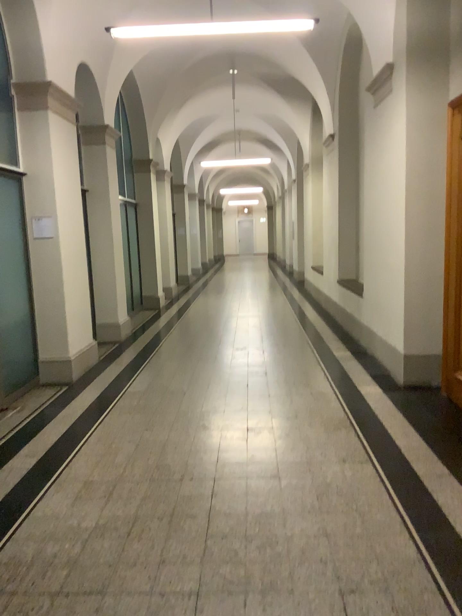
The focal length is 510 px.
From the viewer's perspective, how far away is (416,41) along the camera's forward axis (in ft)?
14.7

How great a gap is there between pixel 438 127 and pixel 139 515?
13.1 ft

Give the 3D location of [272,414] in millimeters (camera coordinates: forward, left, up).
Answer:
(4238, -347, -934)

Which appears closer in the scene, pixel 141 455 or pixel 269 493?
pixel 269 493

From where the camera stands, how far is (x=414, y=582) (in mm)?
2176

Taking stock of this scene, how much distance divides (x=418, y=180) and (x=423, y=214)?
31cm

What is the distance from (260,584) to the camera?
2.19 m

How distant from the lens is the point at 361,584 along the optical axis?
216 cm

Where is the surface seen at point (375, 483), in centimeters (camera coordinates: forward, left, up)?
(304, -86, -108)

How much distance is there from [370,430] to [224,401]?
4.33ft

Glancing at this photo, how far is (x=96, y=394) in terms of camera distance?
16.0 feet

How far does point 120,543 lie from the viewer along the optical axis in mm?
2518

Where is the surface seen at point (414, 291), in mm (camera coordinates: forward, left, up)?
(4777, -1719, 94)

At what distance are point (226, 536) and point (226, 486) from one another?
20.2 inches

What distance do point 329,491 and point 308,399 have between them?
63.2 inches

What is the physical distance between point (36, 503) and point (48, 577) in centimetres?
69

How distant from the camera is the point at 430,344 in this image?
4820 mm

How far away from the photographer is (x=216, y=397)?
4.67 m

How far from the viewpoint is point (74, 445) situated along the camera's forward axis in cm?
374
